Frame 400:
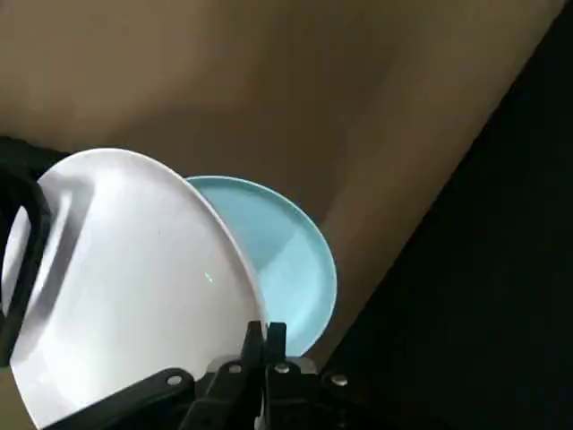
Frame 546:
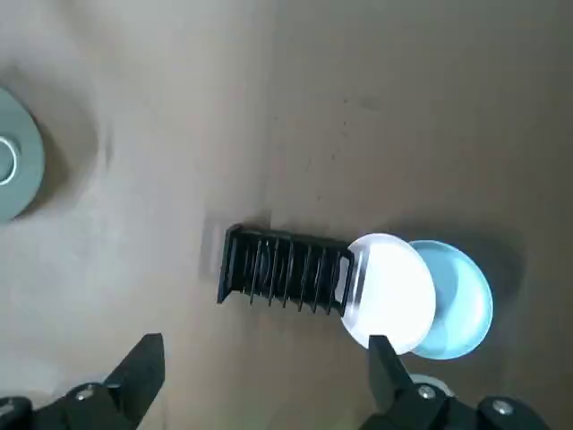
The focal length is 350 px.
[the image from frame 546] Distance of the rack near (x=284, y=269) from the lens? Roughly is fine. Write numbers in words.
fifty-nine centimetres
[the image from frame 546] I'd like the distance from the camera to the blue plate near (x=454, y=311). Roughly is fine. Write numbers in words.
fifty-four centimetres
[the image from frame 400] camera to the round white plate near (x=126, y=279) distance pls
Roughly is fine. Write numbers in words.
nineteen centimetres
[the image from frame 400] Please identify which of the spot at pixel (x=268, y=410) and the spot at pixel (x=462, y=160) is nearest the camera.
the spot at pixel (x=268, y=410)
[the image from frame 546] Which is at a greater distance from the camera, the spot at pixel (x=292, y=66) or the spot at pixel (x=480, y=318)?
the spot at pixel (x=292, y=66)
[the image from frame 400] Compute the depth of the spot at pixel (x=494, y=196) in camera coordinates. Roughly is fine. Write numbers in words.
fifty-six centimetres
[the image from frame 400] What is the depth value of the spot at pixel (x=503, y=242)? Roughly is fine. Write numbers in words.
fifty-four centimetres
